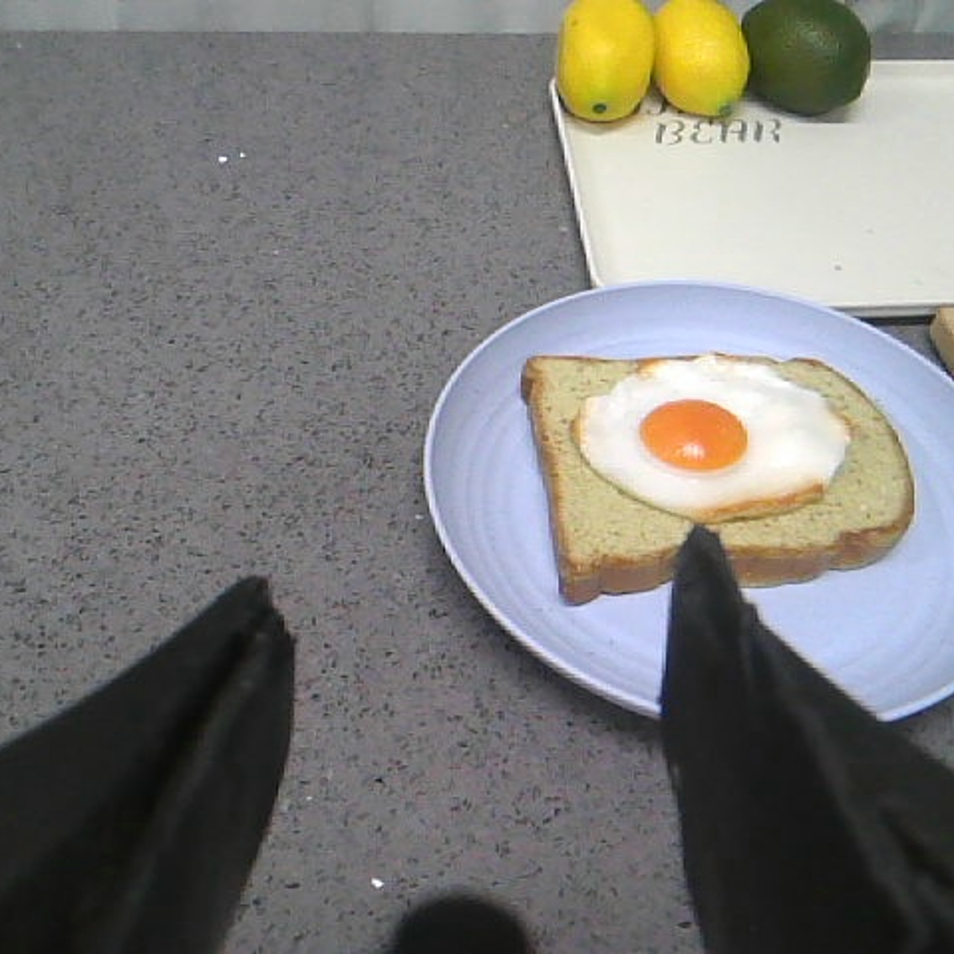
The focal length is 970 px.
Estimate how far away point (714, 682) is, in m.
0.104
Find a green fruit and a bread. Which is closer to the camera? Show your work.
Green fruit: at (809, 44), depth ≈ 58.8 cm
Bread: at (617, 545), depth ≈ 34.6 cm
Depths: 34.6 < 58.8
Closer: bread
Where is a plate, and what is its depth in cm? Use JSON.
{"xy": [903, 631], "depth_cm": 34.6}
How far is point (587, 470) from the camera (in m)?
0.371
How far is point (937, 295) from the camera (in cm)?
49.4
